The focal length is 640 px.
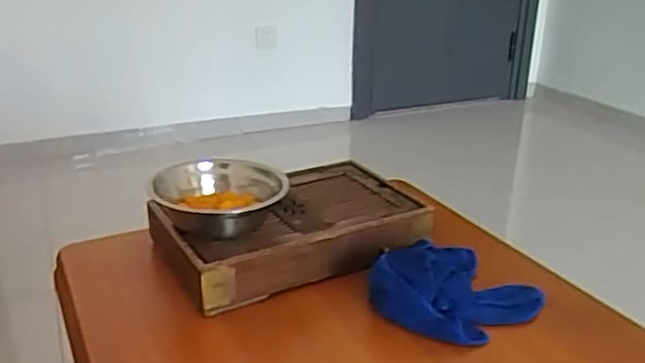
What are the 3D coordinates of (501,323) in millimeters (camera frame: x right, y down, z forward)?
(196, 155, 701)

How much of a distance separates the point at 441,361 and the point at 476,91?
2.21 meters

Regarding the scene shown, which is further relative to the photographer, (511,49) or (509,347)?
(511,49)

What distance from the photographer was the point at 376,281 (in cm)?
70.7

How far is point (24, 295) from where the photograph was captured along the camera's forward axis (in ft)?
5.80

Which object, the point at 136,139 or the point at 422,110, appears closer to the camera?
the point at 136,139

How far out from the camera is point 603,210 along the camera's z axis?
2116mm

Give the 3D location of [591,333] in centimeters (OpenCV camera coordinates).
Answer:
(28.3, 16.0, 67.3)

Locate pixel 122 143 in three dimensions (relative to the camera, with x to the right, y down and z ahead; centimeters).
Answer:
(-76.0, -14.5, 242.0)

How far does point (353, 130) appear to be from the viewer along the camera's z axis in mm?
2638

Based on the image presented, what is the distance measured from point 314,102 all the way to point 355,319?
1917 mm

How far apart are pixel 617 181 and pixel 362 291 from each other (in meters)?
1.59

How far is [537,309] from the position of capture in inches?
28.01

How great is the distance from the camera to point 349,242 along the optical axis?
0.78 meters

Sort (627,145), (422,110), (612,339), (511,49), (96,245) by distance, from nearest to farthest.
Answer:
1. (612,339)
2. (96,245)
3. (627,145)
4. (511,49)
5. (422,110)

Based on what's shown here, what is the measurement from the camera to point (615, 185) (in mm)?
2085

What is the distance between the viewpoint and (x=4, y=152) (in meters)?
2.33

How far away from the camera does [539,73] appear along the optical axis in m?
2.78

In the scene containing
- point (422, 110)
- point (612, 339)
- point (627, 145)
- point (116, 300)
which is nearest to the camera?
point (612, 339)

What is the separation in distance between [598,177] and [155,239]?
5.620 ft

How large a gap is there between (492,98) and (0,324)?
1927 mm

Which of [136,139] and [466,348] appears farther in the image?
[136,139]

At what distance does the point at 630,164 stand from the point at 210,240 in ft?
5.53
